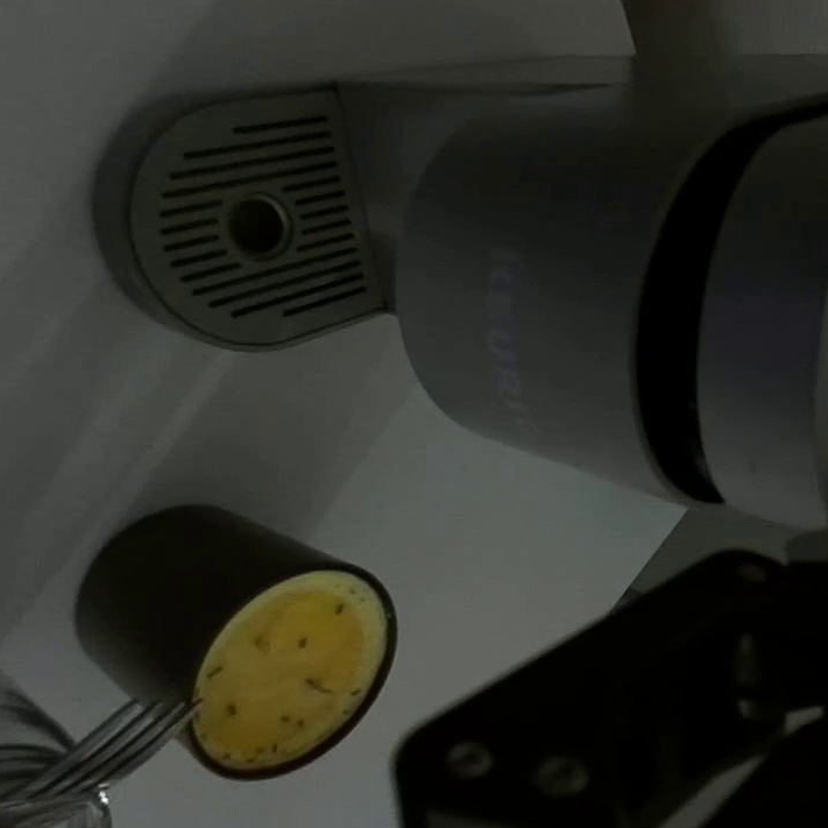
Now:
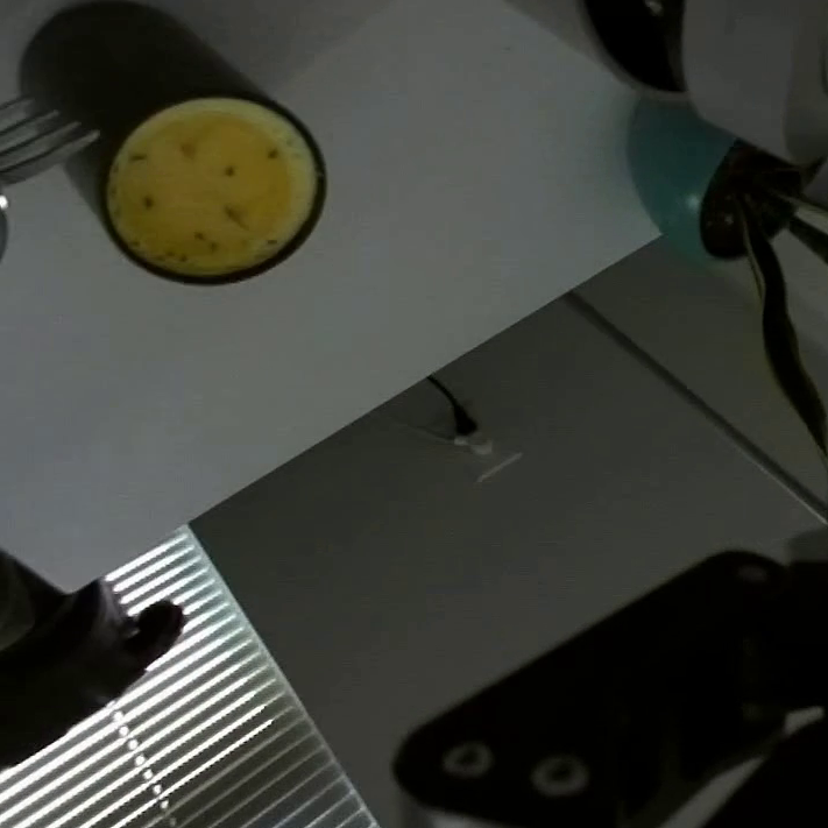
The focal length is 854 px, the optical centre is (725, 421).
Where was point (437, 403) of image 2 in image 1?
hidden
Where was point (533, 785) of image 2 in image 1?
on the gripper
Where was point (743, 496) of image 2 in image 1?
out of view
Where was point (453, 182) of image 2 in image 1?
[494, 540]
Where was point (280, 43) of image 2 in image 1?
[309, 484]
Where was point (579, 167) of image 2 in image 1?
[604, 477]
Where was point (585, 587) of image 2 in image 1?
out of view
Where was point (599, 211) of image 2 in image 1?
[632, 508]
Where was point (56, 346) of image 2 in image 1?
out of view
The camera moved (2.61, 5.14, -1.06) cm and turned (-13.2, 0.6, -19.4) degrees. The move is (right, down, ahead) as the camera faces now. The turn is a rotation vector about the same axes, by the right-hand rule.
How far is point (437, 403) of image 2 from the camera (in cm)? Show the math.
Match in image 1: hidden, so can't triangulate
Estimated depth ≈ 105.9 cm
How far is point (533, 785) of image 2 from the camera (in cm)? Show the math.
Match in image 1: it moves with the camera, so can't triangulate
Estimated depth ≈ 8.5 cm
